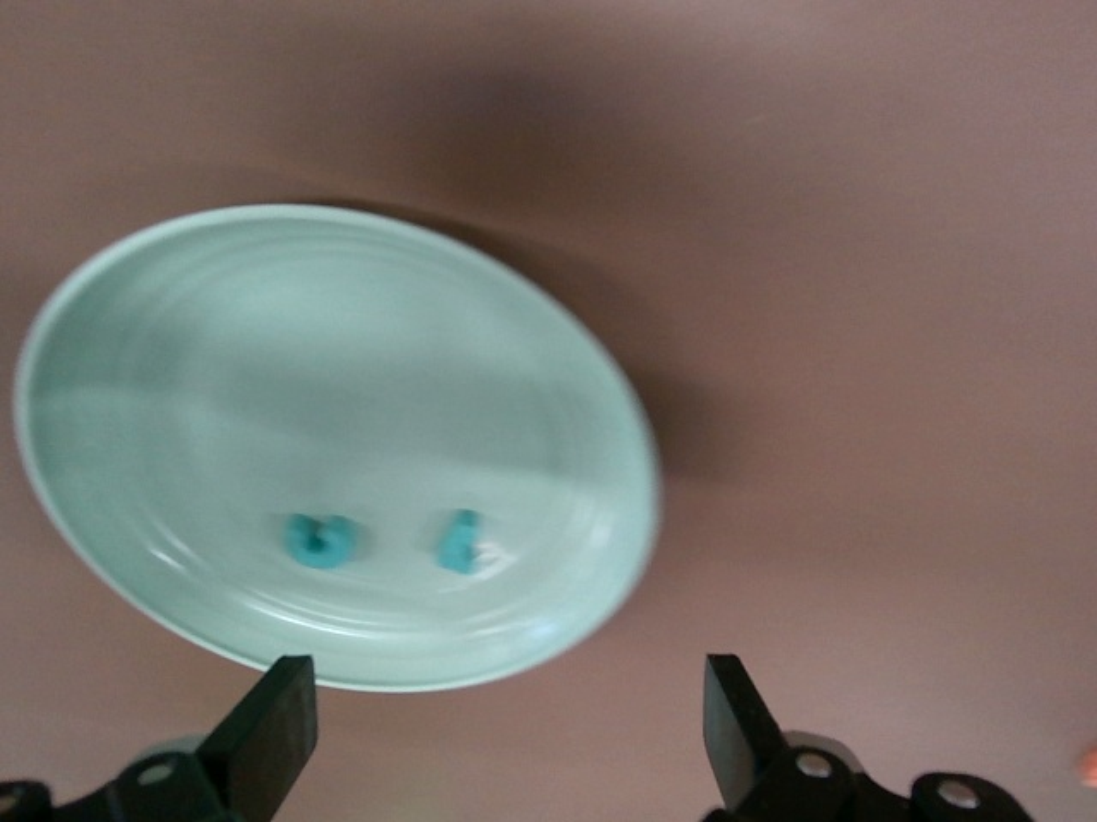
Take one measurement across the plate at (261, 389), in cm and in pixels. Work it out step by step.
Physical size ≈ 19.1 cm
Opposite edges: (20, 369), (656, 524)
Size in the image = √((656 - 20)² + (524 - 369)²) = 655 px
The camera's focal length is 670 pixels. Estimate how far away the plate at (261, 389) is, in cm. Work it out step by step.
Depth = focal length × physical size / size in the image = 670 × 19.1 / 655 = 19.5 cm
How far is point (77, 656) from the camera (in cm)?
29.7
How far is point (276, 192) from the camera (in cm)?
18.2
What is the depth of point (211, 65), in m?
0.165
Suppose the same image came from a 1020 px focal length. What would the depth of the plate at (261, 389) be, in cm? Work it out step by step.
Depth = focal length × physical size / size in the image = 1020 × 19.1 / 655 = 29.7 cm
